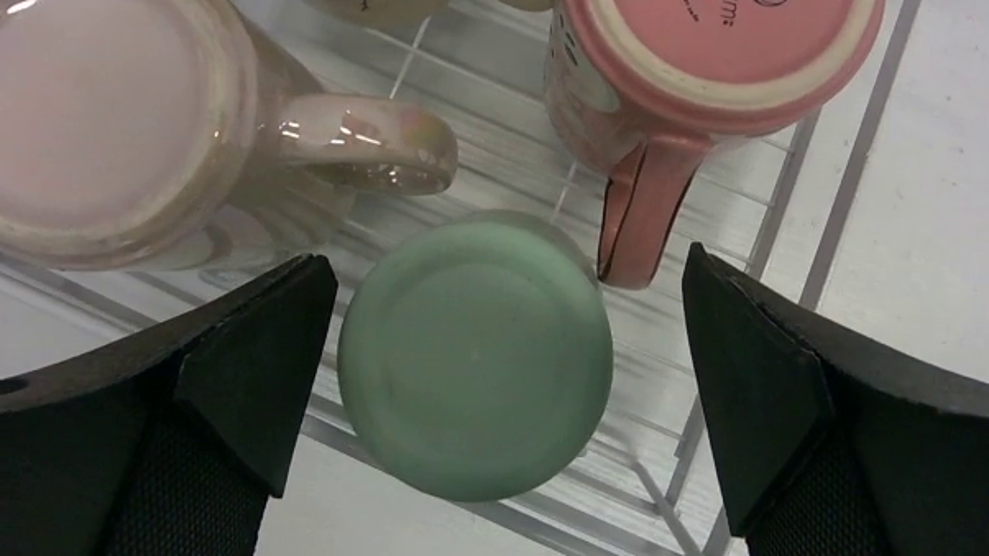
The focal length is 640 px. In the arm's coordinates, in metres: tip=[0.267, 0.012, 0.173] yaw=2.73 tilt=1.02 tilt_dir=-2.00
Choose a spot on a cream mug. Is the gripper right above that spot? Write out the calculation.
Cream mug: at (170, 142)
Spot straight below the gripper: (500, 303)
Gap right in the image: about -0.081 m
Gap up in the image: about 0.039 m
Image right, in the arm's axes = (cos(yaw), sin(yaw)) = (cos(2.73), sin(2.73)) = (-0.916, 0.400)
Image up, in the arm's axes = (-sin(yaw), cos(yaw)) = (-0.400, -0.916)
Move = gap right * image right + gap up * image up = -0.081 * (-0.916, 0.400) + 0.039 * (-0.400, -0.916) = (0.059, -0.068) m
Target = tip + move = (0.267, 0.012) + (0.059, -0.068) = (0.326, -0.056) m
Length of the move = sqrt(0.059^2 + (-0.068)^2) = 0.090 m
Lined up (within 0.02 m)? 0.090 >= 0.02, so no
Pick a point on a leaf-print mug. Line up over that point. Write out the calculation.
Leaf-print mug: at (720, 4)
Spot straight below the gripper: (500, 303)
Gap right in the image: about 0.054 m
Gap up in the image: about 0.074 m
Image right, in the arm's axes = (cos(yaw), sin(yaw)) = (cos(2.73), sin(2.73)) = (-0.916, 0.400)
Image up, in the arm's axes = (-sin(yaw), cos(yaw)) = (-0.400, -0.916)
Move = gap right * image right + gap up * image up = 0.054 * (-0.916, 0.400) + 0.074 * (-0.400, -0.916) = (-0.079, -0.046) m
Target = tip + move = (0.267, 0.012) + (-0.079, -0.046) = (0.188, -0.034) m
Length of the move = sqrt((-0.079)^2 + (-0.046)^2) = 0.091 m
Lined up before the move (within 0.02 m)? 0.091 >= 0.02, so no
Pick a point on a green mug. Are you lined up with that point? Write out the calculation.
Green mug: at (477, 341)
Spot straight below the gripper: (500, 303)
Gap right in the image: about -0.005 m
Gap up in the image: about -0.008 m
Image right, in the arm's axes = (cos(yaw), sin(yaw)) = (cos(2.73), sin(2.73)) = (-0.916, 0.400)
Image up, in the arm's axes = (-sin(yaw), cos(yaw)) = (-0.400, -0.916)
Move = gap right * image right + gap up * image up = -0.005 * (-0.916, 0.400) + (-0.008) * (-0.400, -0.916) = (0.008, 0.005) m
Target = tip + move = (0.267, 0.012) + (0.008, 0.005) = (0.275, 0.017) m
Length of the move = sqrt(0.008^2 + 0.005^2) = 0.009 m
Lined up (within 0.02 m)? 0.009 < 0.02, so yes
